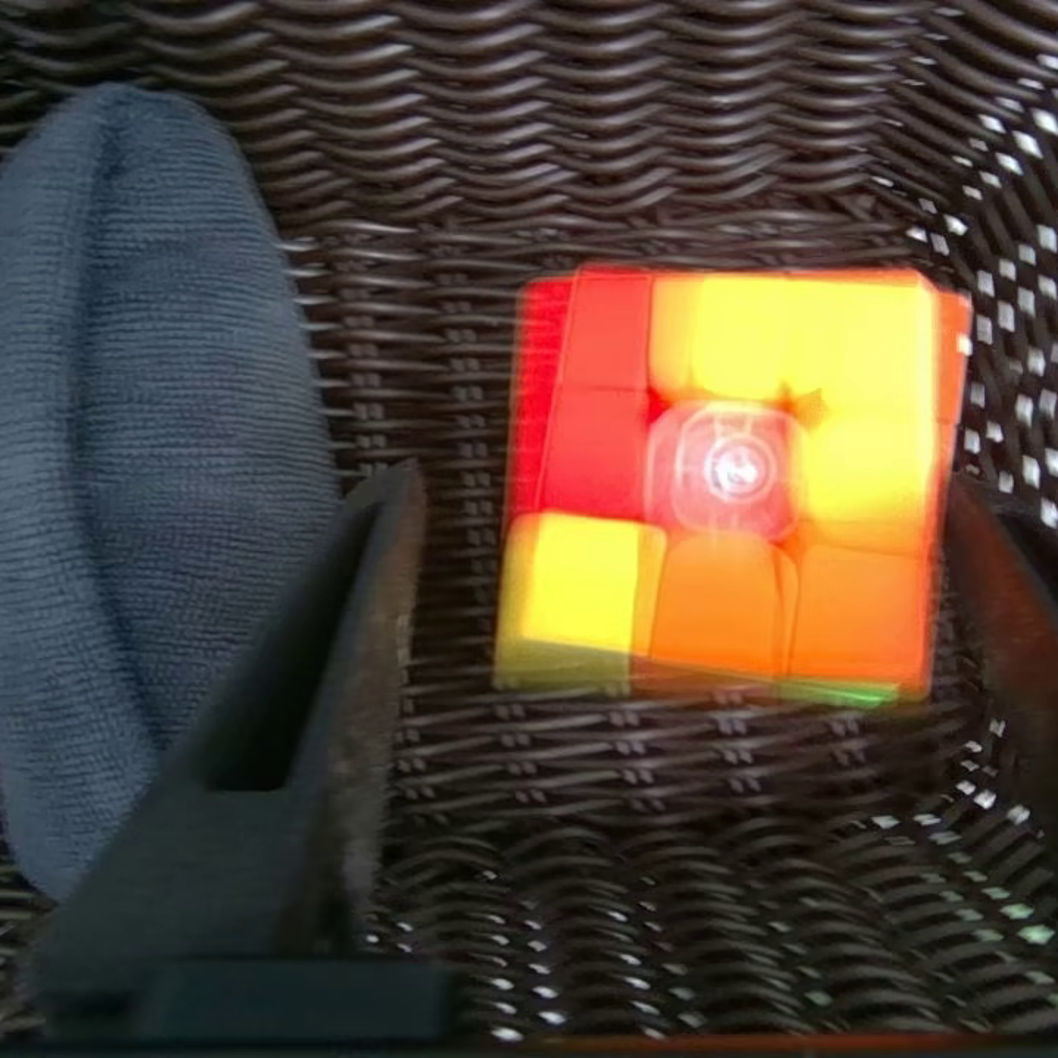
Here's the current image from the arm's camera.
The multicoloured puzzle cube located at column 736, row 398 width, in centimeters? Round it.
6 centimeters
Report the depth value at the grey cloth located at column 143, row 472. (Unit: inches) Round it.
5 inches
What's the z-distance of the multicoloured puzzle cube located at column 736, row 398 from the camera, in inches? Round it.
5 inches
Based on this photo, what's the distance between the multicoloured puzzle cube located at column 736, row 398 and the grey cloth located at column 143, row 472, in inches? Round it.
3 inches
